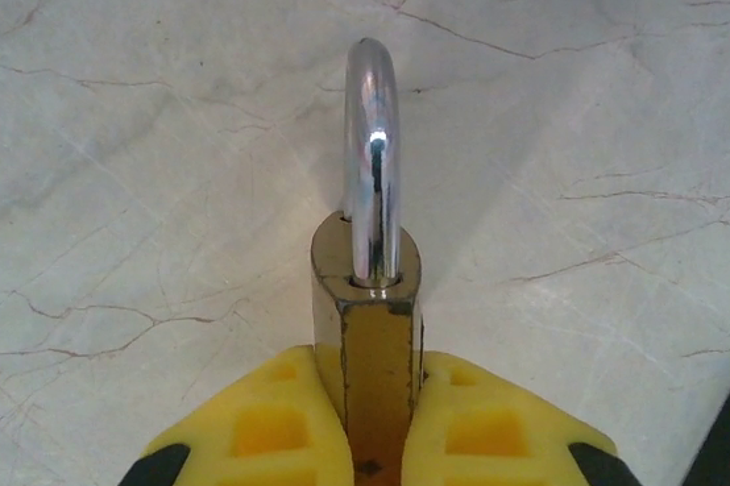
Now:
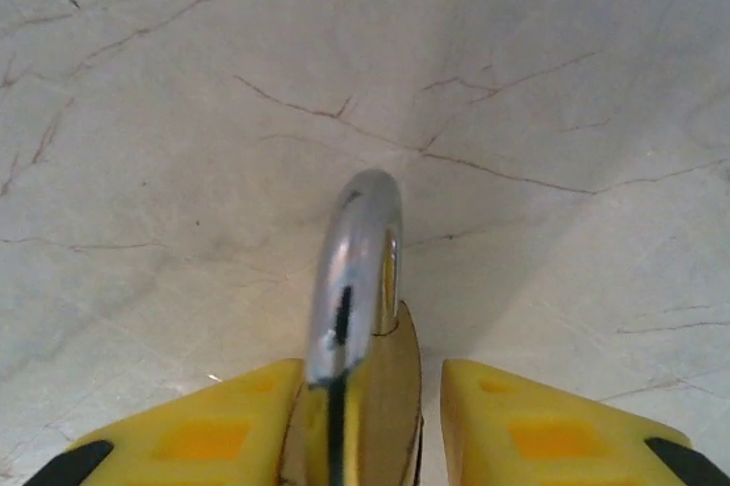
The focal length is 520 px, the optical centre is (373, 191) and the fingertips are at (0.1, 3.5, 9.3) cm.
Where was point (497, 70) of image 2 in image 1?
out of view
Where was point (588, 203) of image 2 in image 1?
[528, 67]
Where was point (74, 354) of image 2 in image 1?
[59, 203]
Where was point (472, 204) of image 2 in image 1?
[436, 61]
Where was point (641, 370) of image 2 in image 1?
[582, 241]
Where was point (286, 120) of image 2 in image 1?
out of view
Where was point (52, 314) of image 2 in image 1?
[46, 154]
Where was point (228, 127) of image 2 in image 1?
out of view
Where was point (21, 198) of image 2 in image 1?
[43, 27]
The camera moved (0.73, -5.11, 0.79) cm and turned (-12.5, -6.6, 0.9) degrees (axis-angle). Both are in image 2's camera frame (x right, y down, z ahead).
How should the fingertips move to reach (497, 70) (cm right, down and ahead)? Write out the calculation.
Same point in image 1: out of view, so can't triangulate
Depth ≈ 7.8 cm
Right of the camera = (x − centre x) × depth / focal length = (497 − 373) × 7.8 / 520 = 1.9 cm
Down from the camera = (y − centre y) × depth / focal length = (70 − 191) × 7.8 / 520 = -1.8 cm
Offset = (right, down, depth) − fingertips = (1.9, -1.8, 7.8) − (0.1, 3.5, 9.3) = (1.8, -5.3, -1.5) cm
Between the fingers? no
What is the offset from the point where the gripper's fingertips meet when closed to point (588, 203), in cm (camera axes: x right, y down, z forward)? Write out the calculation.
Same point in image 1: (528, 67)
Lens distortion: small
Without the rotation = (528, 67) rotated by (12.5, 6.6, -0.9) degrees = (609, -74)
Shift in y = -74 − 203 = -277 px
Pixels from centre = -74 − 191 = -265 px
Depth = (focal length × move down − pixels from centre × move ahead) / shift = (520 × (-5.11) − (-265) × 0.79) / (-277) = (-2657.2 − (-209.35)) / (-277) = -2447.85 / (-277) = 8.8 cm
Right of the camera = (x − centre x) × depth / focal length = (588 − 373) × 8.8 / 520 = 3.6 cm
Down from the camera = (y − centre y) × depth / focal length = (203 − 191) × 8.8 / 520 = 0.2 cm
Offset = (right, down, depth) − fingertips = (3.6, 0.2, 8.8) − (0.1, 3.5, 9.3) = (3.5, -3.3, -0.5) cm
Between the fingers? no
